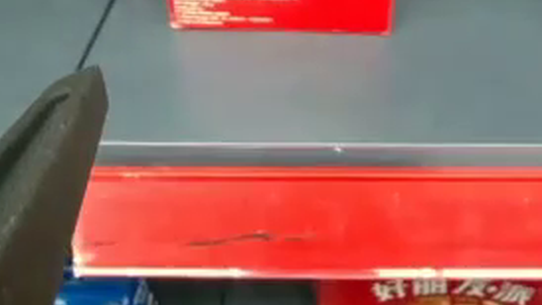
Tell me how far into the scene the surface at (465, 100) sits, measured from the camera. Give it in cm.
Depth: 25.5 centimetres.
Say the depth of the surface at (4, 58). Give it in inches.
Roughly 11.5 inches from the viewpoint.
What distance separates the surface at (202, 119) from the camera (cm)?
About 25.5 centimetres from the camera.
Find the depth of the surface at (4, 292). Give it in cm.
Close to 8.4 centimetres.
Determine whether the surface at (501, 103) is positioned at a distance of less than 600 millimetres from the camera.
Yes
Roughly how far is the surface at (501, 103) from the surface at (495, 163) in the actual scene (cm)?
3.1 centimetres
